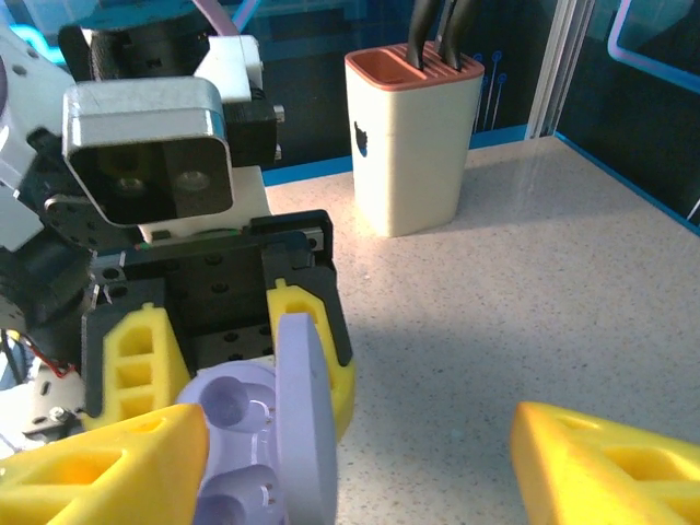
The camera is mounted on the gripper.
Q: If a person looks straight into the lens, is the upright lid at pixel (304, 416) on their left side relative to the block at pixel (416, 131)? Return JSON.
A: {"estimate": "no"}
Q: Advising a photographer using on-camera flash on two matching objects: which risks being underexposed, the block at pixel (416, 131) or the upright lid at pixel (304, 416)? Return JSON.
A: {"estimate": "the block"}
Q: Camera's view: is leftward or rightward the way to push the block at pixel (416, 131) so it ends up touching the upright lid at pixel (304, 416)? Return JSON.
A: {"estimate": "leftward"}
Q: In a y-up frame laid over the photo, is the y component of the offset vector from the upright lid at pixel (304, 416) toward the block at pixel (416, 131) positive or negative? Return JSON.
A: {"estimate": "positive"}
